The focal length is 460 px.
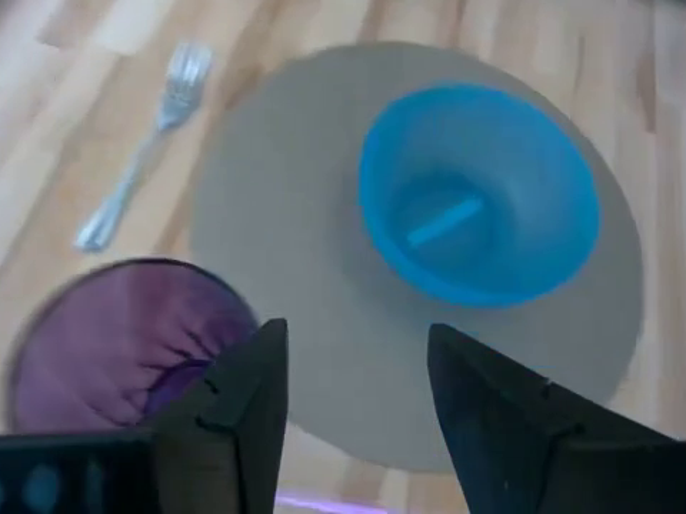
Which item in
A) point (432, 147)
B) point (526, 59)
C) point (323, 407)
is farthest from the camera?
point (526, 59)

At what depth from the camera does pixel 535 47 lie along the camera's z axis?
484mm

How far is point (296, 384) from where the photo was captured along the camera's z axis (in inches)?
12.51

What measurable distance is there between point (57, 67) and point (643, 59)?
1.897 ft

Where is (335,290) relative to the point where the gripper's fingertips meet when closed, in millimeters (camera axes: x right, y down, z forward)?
(-12, 5, 239)

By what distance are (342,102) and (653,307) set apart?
1.033 ft

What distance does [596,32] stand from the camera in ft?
1.67

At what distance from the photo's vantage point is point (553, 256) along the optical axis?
329 mm

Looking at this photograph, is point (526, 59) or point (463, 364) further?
point (526, 59)

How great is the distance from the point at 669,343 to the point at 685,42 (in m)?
0.36

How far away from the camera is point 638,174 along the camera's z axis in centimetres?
44.1

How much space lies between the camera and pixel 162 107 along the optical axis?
1.257 ft

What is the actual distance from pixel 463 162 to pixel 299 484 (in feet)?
0.91

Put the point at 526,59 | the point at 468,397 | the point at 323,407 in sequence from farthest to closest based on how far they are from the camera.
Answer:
the point at 526,59
the point at 323,407
the point at 468,397

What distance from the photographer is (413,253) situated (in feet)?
1.20

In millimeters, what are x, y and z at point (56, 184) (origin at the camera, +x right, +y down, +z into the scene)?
(-219, -55, 343)

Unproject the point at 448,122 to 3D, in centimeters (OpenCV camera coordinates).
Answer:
(8.2, -10.6, 36.9)

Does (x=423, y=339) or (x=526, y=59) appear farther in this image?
(x=526, y=59)

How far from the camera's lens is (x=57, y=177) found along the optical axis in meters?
0.34

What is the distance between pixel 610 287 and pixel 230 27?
40.7 cm

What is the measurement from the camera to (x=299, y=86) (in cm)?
41.4

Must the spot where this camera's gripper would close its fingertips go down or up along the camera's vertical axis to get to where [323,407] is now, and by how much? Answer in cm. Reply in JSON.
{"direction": "down", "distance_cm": 8.3}

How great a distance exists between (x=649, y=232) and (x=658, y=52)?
0.23m

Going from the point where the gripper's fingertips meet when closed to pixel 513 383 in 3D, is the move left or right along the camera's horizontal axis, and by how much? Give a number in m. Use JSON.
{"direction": "right", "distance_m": 0.023}

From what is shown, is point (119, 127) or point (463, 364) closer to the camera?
point (463, 364)

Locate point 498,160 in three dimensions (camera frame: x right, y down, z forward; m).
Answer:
(0.126, -0.078, 0.383)

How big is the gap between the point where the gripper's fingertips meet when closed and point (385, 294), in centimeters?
24.6
